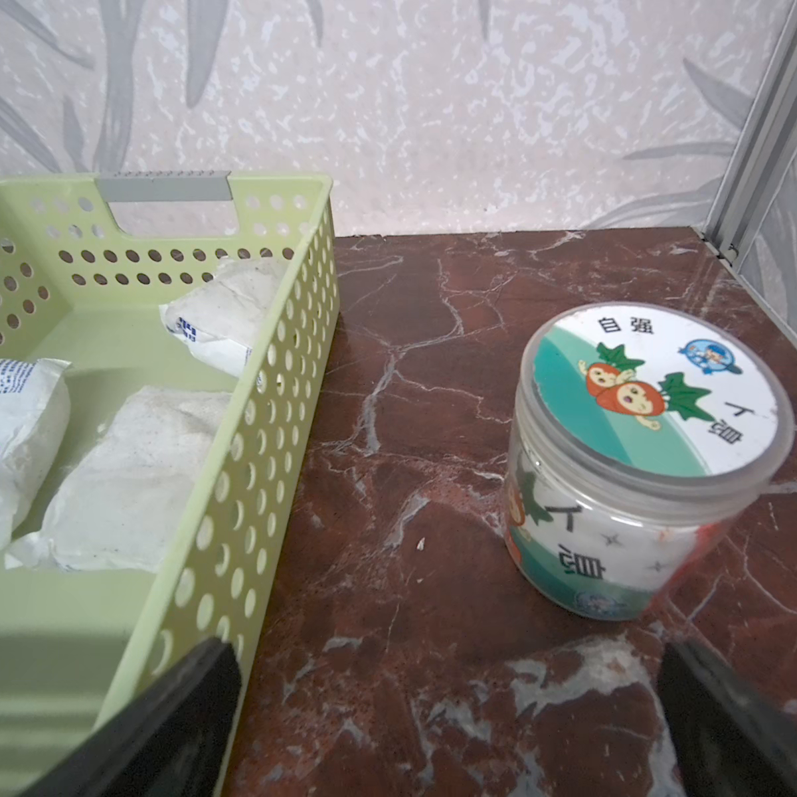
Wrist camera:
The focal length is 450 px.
**Question:** the jar at (654,416) relative to the jaws, all three axes please
Give it in millimetres.
**Answer:** 62 millimetres to the right, then 23 millimetres up, then 59 millimetres forward

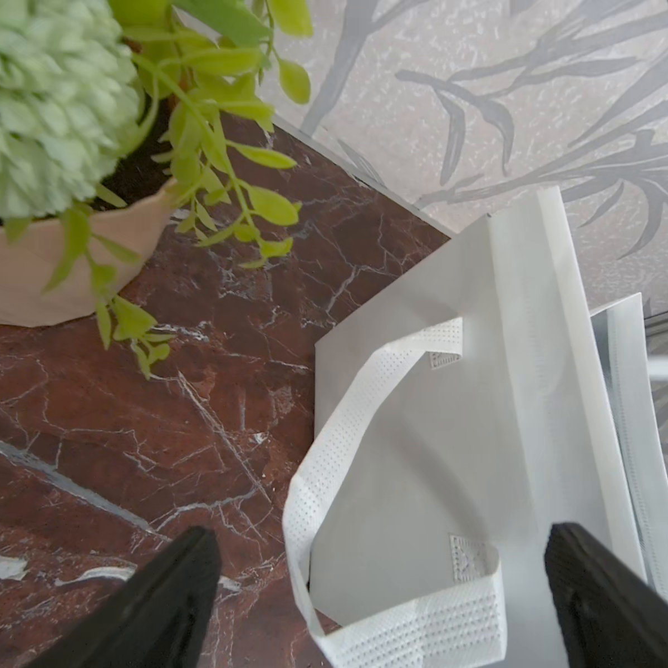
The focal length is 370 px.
**Question:** the strap handle at (445,629) relative to the jaws, all three axes please
Give it in millimetres.
**Answer:** 26 millimetres to the right, then 84 millimetres down, then 23 millimetres forward

